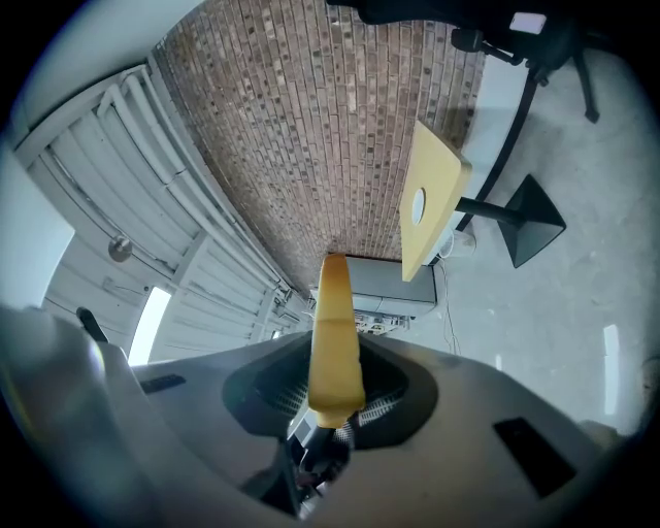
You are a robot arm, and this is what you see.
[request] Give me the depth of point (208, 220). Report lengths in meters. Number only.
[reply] 1.483
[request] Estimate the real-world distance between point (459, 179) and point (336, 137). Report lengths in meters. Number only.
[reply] 0.952
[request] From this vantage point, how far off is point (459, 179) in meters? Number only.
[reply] 0.301
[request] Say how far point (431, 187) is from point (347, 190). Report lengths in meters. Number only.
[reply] 0.930
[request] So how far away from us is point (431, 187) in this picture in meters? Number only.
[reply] 0.477
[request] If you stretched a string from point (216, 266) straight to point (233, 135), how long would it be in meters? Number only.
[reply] 1.784
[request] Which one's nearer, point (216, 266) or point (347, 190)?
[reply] point (347, 190)
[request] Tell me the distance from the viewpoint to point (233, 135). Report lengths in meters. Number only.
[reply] 0.958
